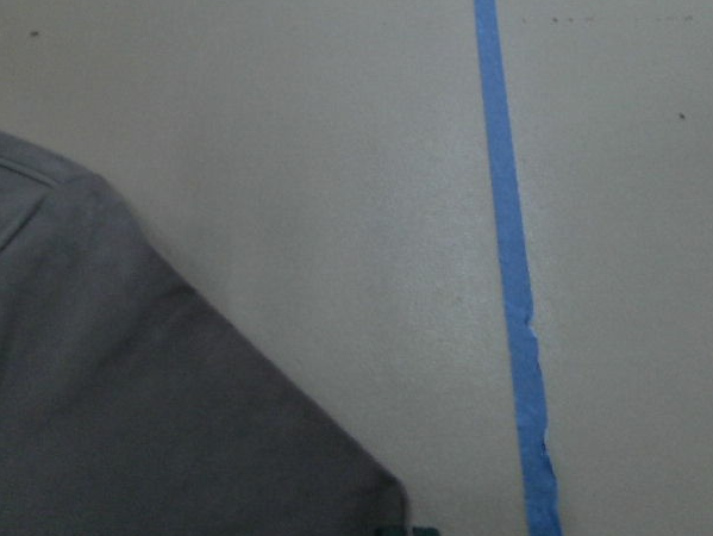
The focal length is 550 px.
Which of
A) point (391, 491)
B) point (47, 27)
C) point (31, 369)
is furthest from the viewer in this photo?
point (47, 27)

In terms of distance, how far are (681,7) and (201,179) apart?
0.235 meters

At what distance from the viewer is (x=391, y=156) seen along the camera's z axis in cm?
22.4

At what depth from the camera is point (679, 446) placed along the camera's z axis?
16.9 cm

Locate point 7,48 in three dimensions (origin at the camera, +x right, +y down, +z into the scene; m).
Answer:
(-0.167, -0.105, 0.263)

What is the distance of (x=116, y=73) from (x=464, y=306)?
19.0cm

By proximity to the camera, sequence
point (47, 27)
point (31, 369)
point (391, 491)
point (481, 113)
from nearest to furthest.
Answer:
point (391, 491)
point (31, 369)
point (481, 113)
point (47, 27)

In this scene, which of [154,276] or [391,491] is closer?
[391,491]

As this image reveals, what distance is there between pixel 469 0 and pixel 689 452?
0.701 ft

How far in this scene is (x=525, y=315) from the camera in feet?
0.626

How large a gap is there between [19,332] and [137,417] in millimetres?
56

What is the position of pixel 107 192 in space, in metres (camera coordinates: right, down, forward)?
(-0.100, -0.030, 0.222)

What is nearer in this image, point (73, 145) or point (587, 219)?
point (587, 219)

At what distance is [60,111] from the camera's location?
243 mm

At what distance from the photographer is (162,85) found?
9.74 inches

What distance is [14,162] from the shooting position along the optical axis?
0.230 meters

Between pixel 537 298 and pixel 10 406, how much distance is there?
183mm

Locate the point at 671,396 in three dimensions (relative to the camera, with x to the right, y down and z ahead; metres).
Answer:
(0.101, 0.041, 0.176)

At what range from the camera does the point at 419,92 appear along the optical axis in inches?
9.41

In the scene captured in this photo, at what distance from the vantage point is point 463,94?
23.7cm

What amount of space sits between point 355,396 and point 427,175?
9.2cm

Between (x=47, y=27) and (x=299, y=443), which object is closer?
(x=299, y=443)

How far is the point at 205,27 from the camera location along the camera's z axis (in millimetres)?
263
